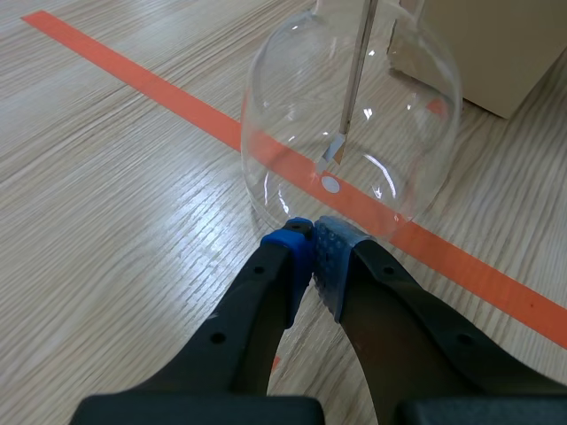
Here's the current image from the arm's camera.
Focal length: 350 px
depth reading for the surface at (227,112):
23.2 cm.
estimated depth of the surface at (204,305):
16.0 cm.
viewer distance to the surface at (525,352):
15.4 cm.
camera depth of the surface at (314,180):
20.1 cm.
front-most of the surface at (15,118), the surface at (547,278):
The surface at (547,278).
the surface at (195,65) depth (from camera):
25.9 cm.
